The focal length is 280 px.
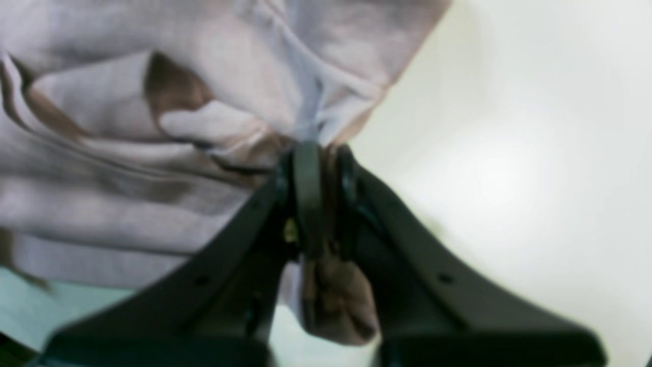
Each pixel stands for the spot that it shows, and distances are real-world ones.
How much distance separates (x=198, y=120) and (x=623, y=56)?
0.18 metres

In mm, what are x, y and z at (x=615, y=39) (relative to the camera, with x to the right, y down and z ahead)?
(117, -59, 111)

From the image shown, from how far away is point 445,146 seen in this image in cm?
12.5

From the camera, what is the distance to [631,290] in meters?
0.13

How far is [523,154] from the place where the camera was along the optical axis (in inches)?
4.80

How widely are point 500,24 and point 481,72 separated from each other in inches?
0.76

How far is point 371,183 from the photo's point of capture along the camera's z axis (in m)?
0.09

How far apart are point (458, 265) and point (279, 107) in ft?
0.29

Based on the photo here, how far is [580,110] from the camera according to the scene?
4.59 inches

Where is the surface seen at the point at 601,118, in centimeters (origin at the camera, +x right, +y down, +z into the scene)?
(11.6, -2.8, 11.7)

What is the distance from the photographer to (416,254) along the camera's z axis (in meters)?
0.06

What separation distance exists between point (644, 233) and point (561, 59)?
0.09 metres

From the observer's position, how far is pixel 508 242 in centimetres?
13.0

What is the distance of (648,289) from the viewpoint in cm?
13.0

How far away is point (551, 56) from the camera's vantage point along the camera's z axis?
0.11 m

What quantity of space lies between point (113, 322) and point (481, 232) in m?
0.14

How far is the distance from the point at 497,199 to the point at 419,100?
0.06 m

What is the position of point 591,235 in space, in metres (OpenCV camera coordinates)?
(0.121, 0.024, 0.126)
